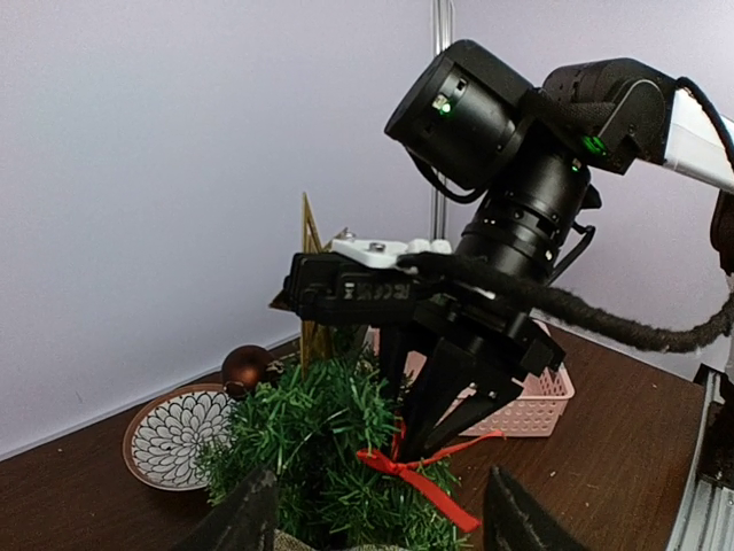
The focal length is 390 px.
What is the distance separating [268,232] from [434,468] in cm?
56.2

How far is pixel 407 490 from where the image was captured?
18.9 cm

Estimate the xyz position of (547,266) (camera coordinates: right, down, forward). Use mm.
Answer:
(93, -11, 198)

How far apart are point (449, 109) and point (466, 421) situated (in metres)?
0.17

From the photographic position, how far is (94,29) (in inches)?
14.31

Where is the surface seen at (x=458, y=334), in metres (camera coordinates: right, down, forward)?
(0.039, 0.023, 0.184)

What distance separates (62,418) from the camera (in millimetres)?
477

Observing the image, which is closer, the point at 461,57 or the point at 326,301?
the point at 326,301

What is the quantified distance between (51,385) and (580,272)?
1.02 metres

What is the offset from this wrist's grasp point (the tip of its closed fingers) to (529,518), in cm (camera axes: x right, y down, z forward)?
(3.0, -0.6, -2.8)

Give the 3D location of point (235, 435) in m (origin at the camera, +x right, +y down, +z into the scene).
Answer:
(-0.080, 0.084, 0.198)

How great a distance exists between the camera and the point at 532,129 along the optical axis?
0.19 meters

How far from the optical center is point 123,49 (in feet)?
1.33

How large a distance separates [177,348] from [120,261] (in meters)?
0.19

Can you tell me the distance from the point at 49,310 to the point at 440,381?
1.916ft

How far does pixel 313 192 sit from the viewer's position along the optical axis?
2.362ft

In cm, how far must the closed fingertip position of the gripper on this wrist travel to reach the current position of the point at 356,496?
10.3

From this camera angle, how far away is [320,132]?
27.09 inches

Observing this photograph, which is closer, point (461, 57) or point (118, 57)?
point (461, 57)

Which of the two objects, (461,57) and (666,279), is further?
(666,279)

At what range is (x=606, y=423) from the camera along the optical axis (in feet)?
1.63

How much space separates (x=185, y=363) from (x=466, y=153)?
62.4 cm

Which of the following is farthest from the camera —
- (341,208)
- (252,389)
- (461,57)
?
(341,208)

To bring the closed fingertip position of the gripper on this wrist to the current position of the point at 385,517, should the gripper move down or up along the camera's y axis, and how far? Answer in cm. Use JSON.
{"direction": "down", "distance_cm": 7.0}

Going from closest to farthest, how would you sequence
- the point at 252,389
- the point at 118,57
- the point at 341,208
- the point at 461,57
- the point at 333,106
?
1. the point at 461,57
2. the point at 252,389
3. the point at 118,57
4. the point at 333,106
5. the point at 341,208

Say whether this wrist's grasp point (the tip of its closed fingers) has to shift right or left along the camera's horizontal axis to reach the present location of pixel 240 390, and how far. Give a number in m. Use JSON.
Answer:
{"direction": "left", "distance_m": 0.104}

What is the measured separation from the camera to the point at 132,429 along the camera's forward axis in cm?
44.7
